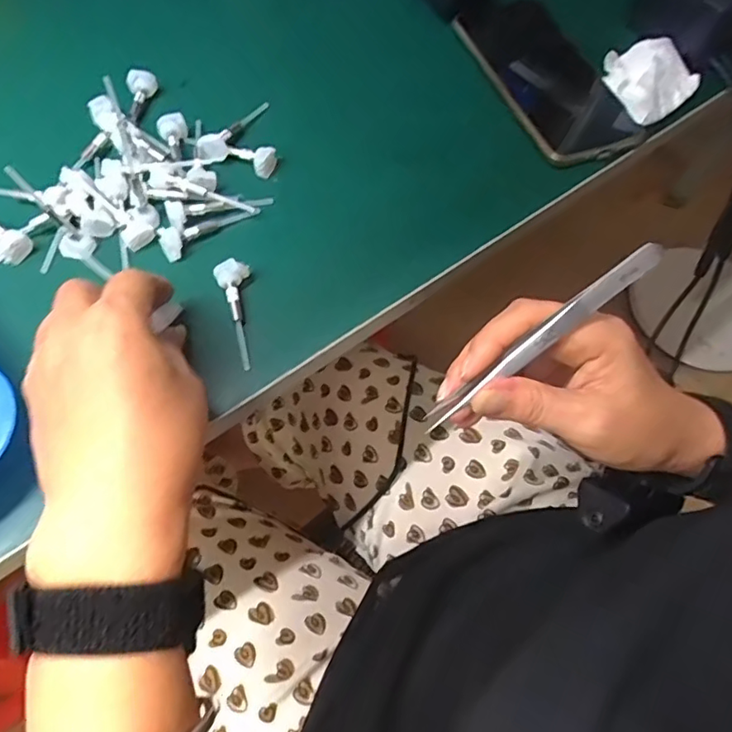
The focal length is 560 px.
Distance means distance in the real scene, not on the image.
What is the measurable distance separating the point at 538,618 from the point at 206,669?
10.64 inches

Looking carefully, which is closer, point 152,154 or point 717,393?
point 152,154

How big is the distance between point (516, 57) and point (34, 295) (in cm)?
39.9

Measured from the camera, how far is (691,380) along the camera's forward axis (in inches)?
43.63

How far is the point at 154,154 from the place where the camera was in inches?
14.21

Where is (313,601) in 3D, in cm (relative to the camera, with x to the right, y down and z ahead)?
(-4.5, 19.9, 47.6)

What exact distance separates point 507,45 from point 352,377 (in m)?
0.32

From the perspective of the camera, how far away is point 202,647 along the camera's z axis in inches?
17.40

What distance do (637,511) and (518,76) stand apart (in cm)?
35.2

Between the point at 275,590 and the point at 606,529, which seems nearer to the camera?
the point at 606,529

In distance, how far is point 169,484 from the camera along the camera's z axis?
205 mm

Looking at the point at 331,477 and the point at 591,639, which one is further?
the point at 331,477

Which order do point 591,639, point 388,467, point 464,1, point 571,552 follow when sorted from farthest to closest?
1. point 388,467
2. point 464,1
3. point 571,552
4. point 591,639

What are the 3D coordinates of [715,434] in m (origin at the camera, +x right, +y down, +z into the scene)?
(0.179, 0.035, 0.296)

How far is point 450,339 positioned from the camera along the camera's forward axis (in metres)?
1.11

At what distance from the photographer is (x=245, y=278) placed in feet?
1.07

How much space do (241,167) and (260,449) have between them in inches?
16.20

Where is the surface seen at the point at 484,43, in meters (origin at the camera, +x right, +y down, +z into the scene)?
(0.097, -0.266, 0.464)

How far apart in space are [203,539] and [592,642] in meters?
0.35

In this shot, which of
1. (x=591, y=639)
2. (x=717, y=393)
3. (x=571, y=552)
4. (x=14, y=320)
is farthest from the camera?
(x=717, y=393)

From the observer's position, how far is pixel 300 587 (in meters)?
0.48

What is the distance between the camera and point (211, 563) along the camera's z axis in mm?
482

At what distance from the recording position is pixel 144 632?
0.587 feet
